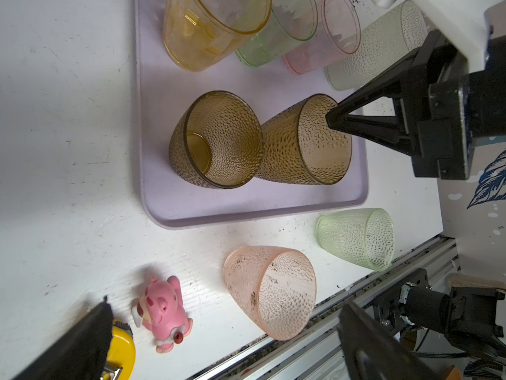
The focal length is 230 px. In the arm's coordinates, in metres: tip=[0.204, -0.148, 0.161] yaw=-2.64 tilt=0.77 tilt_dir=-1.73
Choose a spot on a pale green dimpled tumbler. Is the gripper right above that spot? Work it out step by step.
Pale green dimpled tumbler: at (353, 233)
Where the gripper would land: (141, 254)
Offset right in the image ≈ 0.236 m
Offset up in the image ≈ 0.011 m
Image right, in the arm's axes = (cos(yaw), sin(yaw)) = (cos(-2.64), sin(-2.64)) = (-0.877, -0.481)
Image up, in the arm's axes = (-sin(yaw), cos(yaw)) = (0.481, -0.877)
Move = offset right × image right + offset up × image up = 0.236 × (-0.877, -0.481) + 0.011 × (0.481, -0.877) = (-0.202, -0.123) m
New position = tip + move = (0.204, -0.148) + (-0.202, -0.123) = (0.002, -0.271) m
Length of the move = √((-0.202)² + (-0.123)²) = 0.237 m
Lined up (within 0.02 m)? 0.237 ≥ 0.02, so no
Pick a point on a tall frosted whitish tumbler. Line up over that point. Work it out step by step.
Tall frosted whitish tumbler: at (397, 33)
Where the gripper would land: (141, 254)
Offset right in the image ≈ 0.269 m
Offset up in the image ≈ 0.238 m
Image right, in the arm's axes = (cos(yaw), sin(yaw)) = (cos(-2.64), sin(-2.64)) = (-0.877, -0.481)
Image up, in the arm's axes = (-sin(yaw), cos(yaw)) = (0.481, -0.877)
Move = offset right × image right + offset up × image up = 0.269 × (-0.877, -0.481) + 0.238 × (0.481, -0.877) = (-0.121, -0.338) m
New position = tip + move = (0.204, -0.148) + (-0.121, -0.338) = (0.083, -0.486) m
Length of the move = √((-0.121)² + (-0.338)²) = 0.359 m
Lined up to begin with (within 0.02 m)? 0.359 ≥ 0.02, so no
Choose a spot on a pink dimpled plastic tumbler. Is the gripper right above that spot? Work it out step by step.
Pink dimpled plastic tumbler: at (278, 299)
Where the gripper would land: (141, 254)
Offset right in the image ≈ 0.136 m
Offset up in the image ≈ -0.052 m
Image right, in the arm's axes = (cos(yaw), sin(yaw)) = (cos(-2.64), sin(-2.64)) = (-0.877, -0.481)
Image up, in the arm's axes = (-sin(yaw), cos(yaw)) = (0.481, -0.877)
Move = offset right × image right + offset up × image up = 0.136 × (-0.877, -0.481) + (-0.052) × (0.481, -0.877) = (-0.144, -0.020) m
New position = tip + move = (0.204, -0.148) + (-0.144, -0.020) = (0.060, -0.168) m
Length of the move = √((-0.144)² + (-0.020)²) = 0.145 m
Lined up (within 0.02 m)? 0.145 ≥ 0.02, so no
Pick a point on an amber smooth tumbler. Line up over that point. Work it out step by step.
Amber smooth tumbler: at (202, 36)
Where the gripper would land: (141, 254)
Offset right in the image ≈ 0.027 m
Offset up in the image ≈ 0.171 m
Image right, in the arm's axes = (cos(yaw), sin(yaw)) = (cos(-2.64), sin(-2.64)) = (-0.877, -0.481)
Image up, in the arm's axes = (-sin(yaw), cos(yaw)) = (0.481, -0.877)
Move = offset right × image right + offset up × image up = 0.027 × (-0.877, -0.481) + 0.171 × (0.481, -0.877) = (0.059, -0.163) m
New position = tip + move = (0.204, -0.148) + (0.059, -0.163) = (0.263, -0.311) m
Length of the move = √(0.059² + (-0.163)²) = 0.173 m
Lined up to begin with (within 0.02 m)? 0.173 ≥ 0.02, so no
